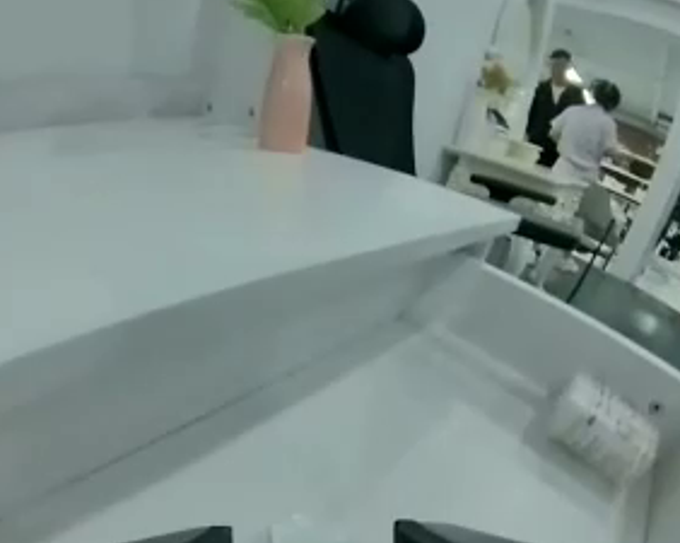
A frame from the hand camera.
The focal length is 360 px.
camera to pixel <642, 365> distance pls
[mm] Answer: 247
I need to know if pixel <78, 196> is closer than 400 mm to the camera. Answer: yes
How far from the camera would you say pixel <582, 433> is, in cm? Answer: 22.5
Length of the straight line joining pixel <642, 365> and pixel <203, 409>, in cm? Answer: 33.9
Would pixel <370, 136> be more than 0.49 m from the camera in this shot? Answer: yes
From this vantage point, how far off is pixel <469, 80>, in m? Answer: 1.349
